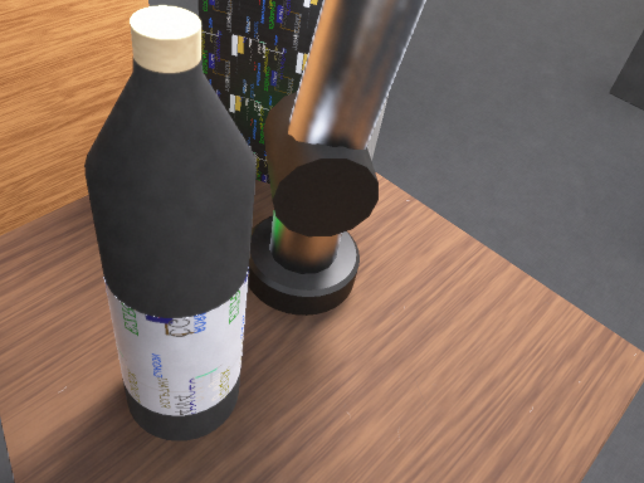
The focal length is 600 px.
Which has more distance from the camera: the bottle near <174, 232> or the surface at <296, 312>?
The surface at <296, 312>.
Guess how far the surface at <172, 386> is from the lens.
394 millimetres.
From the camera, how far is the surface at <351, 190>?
452 millimetres.
